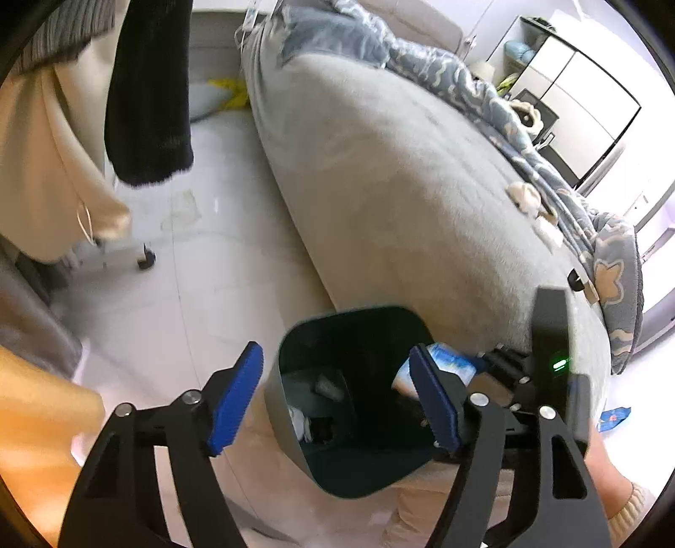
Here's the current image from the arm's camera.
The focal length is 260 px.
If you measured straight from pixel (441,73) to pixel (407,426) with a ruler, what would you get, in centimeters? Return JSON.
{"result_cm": 117.7}
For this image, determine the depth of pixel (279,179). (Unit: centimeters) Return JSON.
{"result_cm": 67.0}
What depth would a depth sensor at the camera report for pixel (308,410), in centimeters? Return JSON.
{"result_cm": 47.5}
